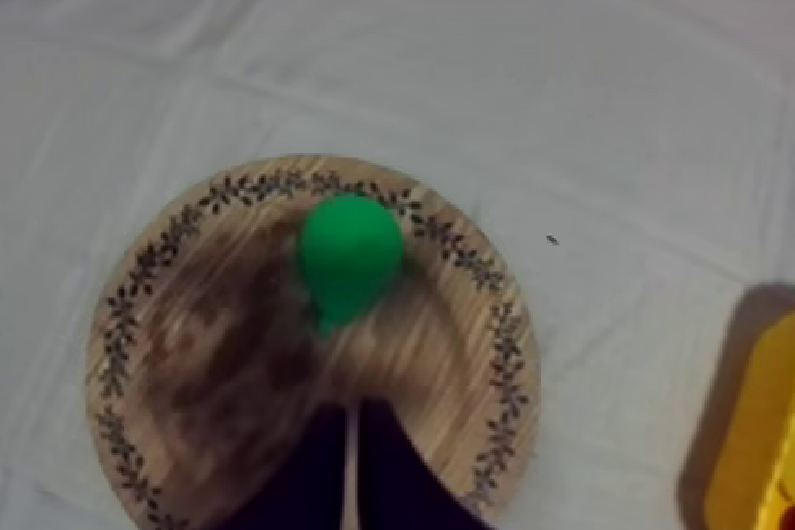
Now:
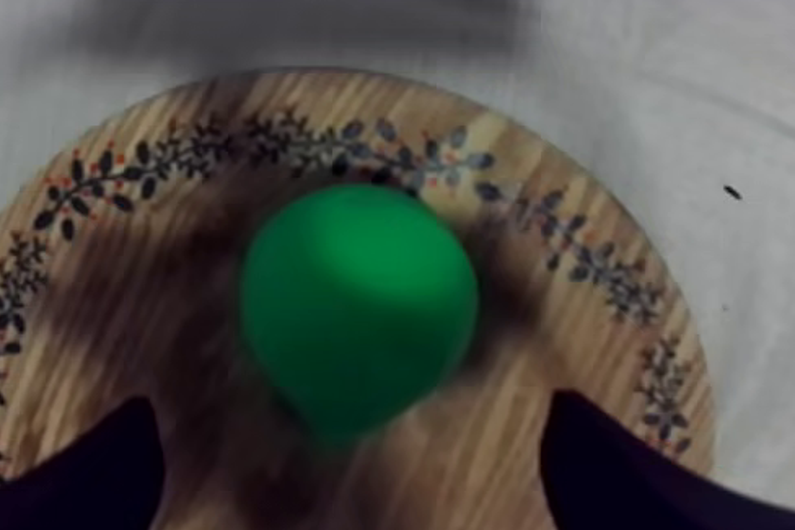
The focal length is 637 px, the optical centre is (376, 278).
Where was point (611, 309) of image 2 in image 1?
[475, 282]
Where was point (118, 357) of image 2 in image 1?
[223, 277]
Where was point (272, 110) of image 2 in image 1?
[325, 171]
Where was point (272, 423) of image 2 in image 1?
[297, 322]
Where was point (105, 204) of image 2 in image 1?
[237, 200]
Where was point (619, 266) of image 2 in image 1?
[480, 261]
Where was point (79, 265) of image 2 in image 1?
[216, 227]
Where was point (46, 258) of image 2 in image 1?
[200, 220]
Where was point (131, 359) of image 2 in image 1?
[230, 279]
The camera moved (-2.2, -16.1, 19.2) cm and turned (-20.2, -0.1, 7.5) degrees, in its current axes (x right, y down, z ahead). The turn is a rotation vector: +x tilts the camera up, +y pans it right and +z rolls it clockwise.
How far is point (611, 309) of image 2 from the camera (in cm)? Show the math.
Same point in image 1: (475, 282)
Lens distortion: too large to triangulate
Depth by eye ≈ 20.3 cm
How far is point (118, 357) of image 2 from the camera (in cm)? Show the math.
Same point in image 1: (223, 277)
Lens distortion: too large to triangulate
Depth by eye ≈ 20.7 cm
